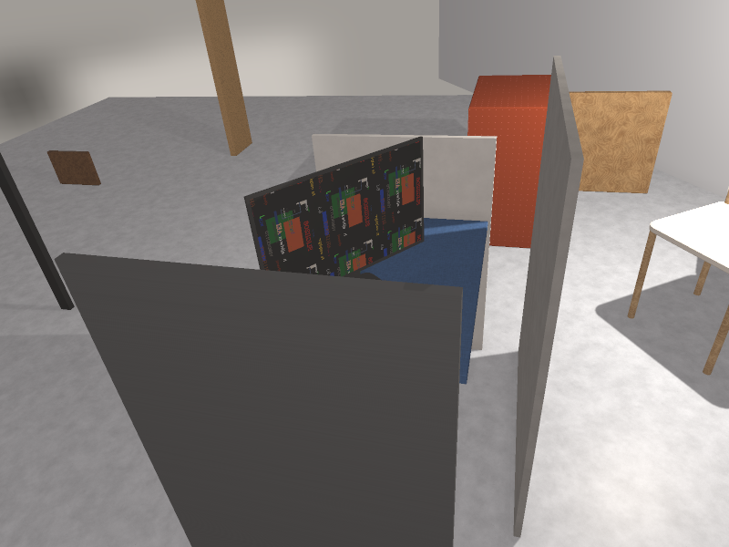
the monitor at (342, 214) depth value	1.3 meters
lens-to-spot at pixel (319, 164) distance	1.9 meters
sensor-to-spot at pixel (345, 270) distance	1.4 meters
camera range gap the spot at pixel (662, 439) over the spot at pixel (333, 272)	0.3 meters
